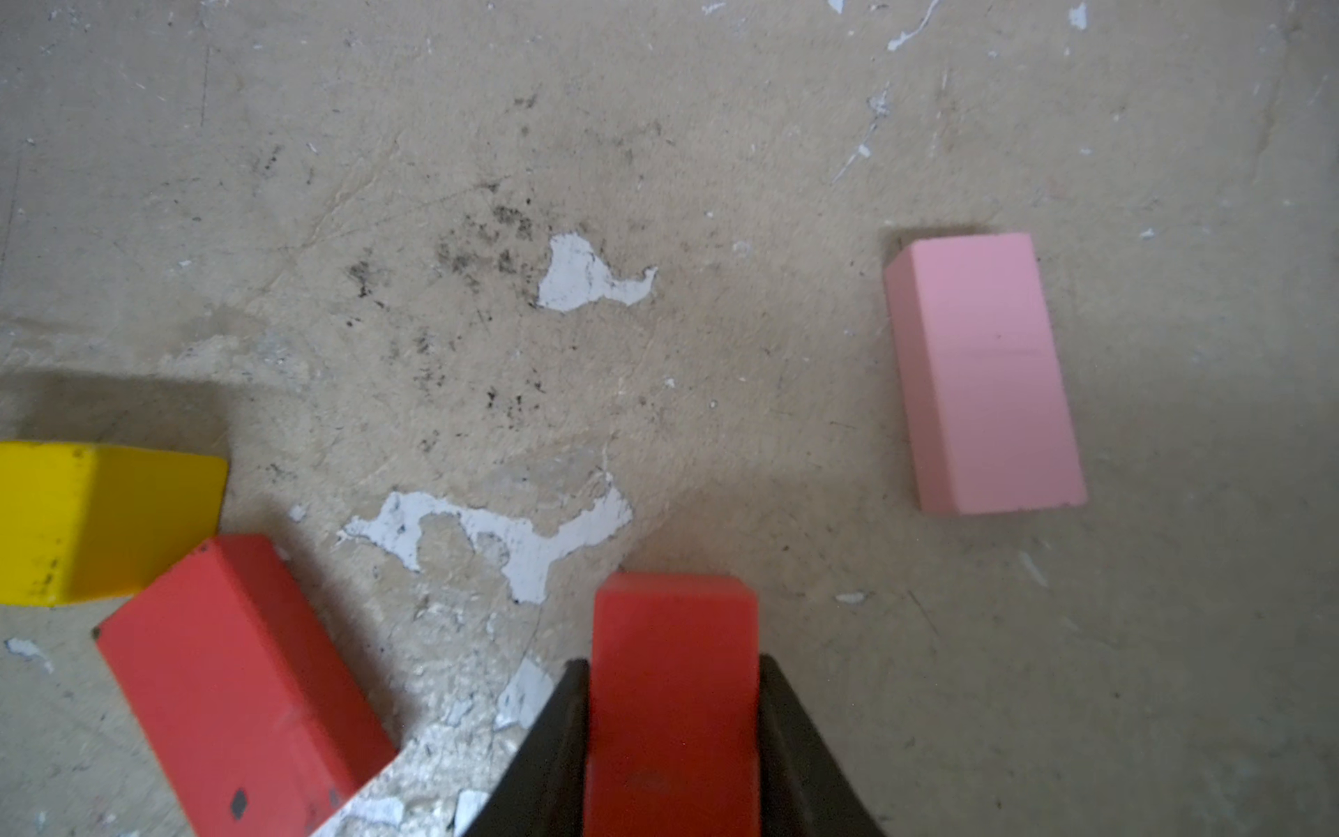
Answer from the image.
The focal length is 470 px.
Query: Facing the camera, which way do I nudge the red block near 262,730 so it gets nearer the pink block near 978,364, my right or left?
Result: Left
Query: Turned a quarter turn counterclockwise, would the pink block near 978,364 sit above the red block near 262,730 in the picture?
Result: Yes
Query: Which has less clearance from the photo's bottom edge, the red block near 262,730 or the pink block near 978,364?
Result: The red block
